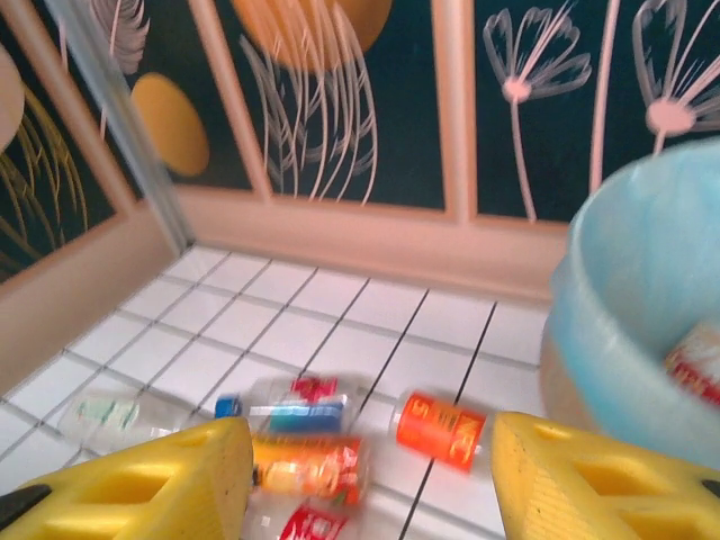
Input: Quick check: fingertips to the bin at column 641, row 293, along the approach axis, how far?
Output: 7.4 in
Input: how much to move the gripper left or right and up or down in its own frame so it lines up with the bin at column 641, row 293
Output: 7.2 in to the right / 2.7 in down
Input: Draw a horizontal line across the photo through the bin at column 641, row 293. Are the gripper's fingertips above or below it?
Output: below
